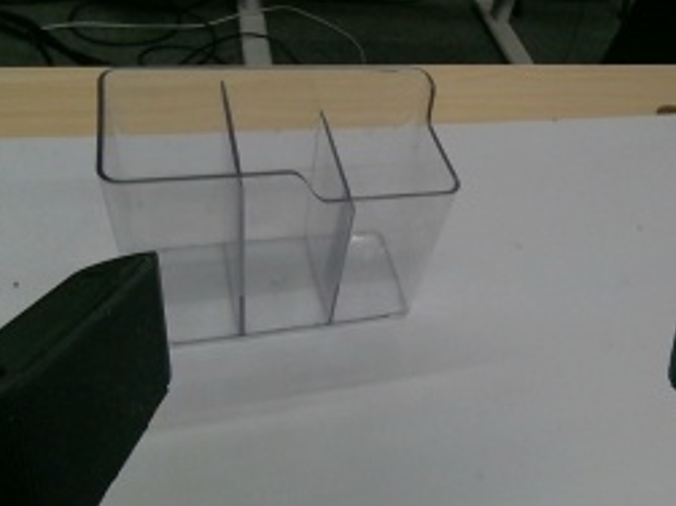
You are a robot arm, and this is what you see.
Operator: Work out how far the spot at 154,445 is from the camera's viewpoint. Use a full sentence.
Robot: The spot at 154,445 has a depth from the camera of 9.3 in.
Operator: Looking at this photo, is the spot at 556,84 or the spot at 394,340 farther from where the picture was taken? Use a full sentence.
Robot: Checking the spot at 556,84 against the spot at 394,340, the farther from the camera turns out to be the spot at 556,84.
Operator: Range to the spot at 408,47? Use a full sentence.
Robot: The camera sees the spot at 408,47 at a depth of 65.3 in.
Operator: Camera-wise, the spot at 214,184 or the spot at 550,82, which is closer? Use a full sentence.
Robot: Of the spot at 550,82 and the spot at 214,184, the one nearer the lens is the spot at 214,184.
Operator: Checking: how far is the spot at 71,79 from my camera right now? Use a full sentence.
Robot: The distance between the camera and the spot at 71,79 comes out to 16.3 in.
Operator: need distance the spot at 214,184 to the spot at 556,84
Use a full sentence.
Robot: The distance of the spot at 214,184 from the spot at 556,84 is about 15.0 in.
